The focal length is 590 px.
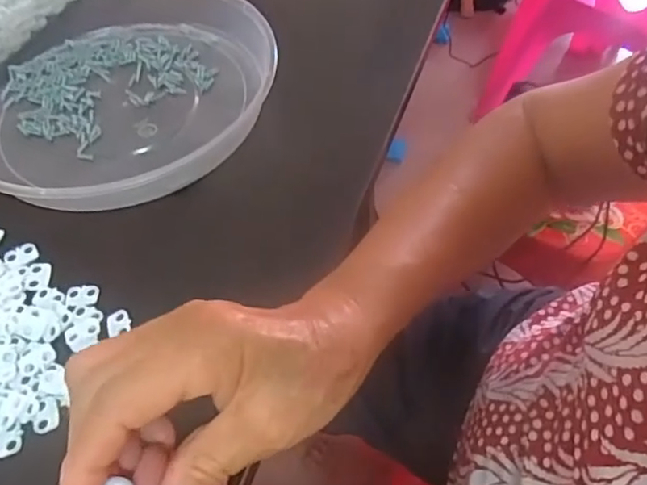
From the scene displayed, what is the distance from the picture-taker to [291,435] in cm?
22.9

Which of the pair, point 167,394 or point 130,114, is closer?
point 167,394

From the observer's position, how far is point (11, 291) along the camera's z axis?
1.167 feet

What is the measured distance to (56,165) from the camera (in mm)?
421

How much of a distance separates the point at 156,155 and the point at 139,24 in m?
0.162

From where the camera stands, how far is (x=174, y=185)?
39.2 cm

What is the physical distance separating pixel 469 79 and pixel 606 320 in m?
1.377

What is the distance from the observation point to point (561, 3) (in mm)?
1106

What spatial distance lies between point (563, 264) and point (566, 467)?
18.77 inches

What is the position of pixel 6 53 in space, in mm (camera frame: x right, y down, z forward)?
(-261, -156, 489)

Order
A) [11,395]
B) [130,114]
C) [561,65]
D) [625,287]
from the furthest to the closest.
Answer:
[561,65], [130,114], [11,395], [625,287]

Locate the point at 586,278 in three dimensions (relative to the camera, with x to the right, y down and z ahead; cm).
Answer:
(32.4, 4.3, 71.9)

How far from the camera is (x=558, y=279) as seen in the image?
2.401 feet

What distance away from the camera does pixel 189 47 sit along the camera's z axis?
1.604 feet

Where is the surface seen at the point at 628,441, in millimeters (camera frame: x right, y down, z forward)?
(124, 80, 241)

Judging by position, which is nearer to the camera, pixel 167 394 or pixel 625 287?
pixel 167 394

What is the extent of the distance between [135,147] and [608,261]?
565 mm

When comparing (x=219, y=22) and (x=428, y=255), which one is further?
(x=219, y=22)

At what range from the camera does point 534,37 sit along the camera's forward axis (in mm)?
1183

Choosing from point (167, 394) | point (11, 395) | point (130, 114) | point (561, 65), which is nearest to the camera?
point (167, 394)

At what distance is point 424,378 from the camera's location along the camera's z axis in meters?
0.507

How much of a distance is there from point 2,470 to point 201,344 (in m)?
0.158
